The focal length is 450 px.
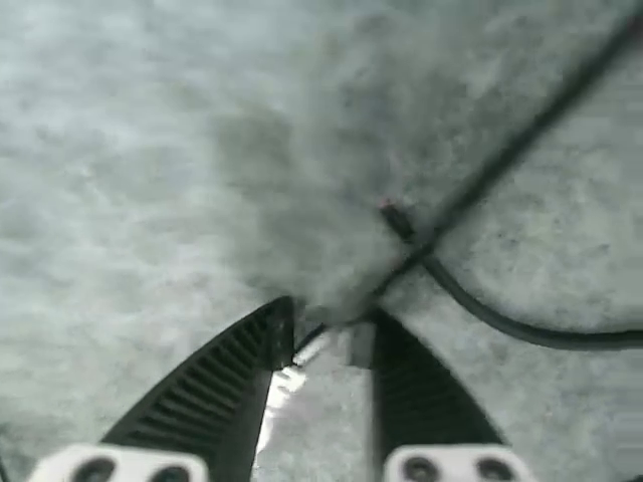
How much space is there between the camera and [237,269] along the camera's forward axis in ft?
0.37

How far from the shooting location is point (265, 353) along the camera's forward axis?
107 mm

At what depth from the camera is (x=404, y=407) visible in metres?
0.09

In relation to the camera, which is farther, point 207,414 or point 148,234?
point 148,234

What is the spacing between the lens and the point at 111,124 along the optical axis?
0.10 m

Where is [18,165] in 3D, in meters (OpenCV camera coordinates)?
(-0.068, -0.017, 0.099)

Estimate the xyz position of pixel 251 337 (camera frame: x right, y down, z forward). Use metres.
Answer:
(-0.019, 0.023, 0.106)

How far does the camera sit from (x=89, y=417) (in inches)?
5.48

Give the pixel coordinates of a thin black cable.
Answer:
[502, 151]

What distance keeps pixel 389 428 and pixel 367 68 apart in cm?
6.9

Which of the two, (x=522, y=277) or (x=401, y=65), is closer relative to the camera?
(x=401, y=65)

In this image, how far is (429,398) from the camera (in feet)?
0.30

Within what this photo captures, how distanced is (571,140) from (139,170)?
94 mm

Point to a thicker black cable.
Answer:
[522, 332]

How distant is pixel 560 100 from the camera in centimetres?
9.3

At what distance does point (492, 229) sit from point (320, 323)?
0.05m

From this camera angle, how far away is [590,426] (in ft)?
0.47

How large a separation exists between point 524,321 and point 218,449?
0.277ft
